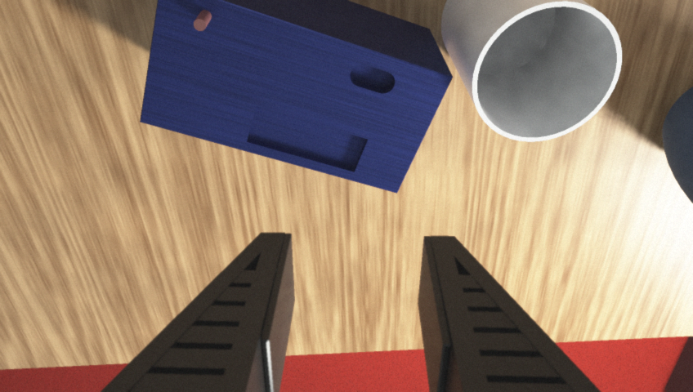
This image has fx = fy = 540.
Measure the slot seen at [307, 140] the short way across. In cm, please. 2 cm.
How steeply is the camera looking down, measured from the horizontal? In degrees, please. 55°.
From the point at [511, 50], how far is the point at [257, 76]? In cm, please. 14 cm.
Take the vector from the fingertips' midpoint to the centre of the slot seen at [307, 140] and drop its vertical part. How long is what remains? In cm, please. 5 cm.
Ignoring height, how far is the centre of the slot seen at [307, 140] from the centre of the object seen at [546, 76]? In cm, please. 11 cm.
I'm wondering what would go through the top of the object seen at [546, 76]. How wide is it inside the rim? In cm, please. 6 cm.
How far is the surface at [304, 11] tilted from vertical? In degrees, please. 0°.
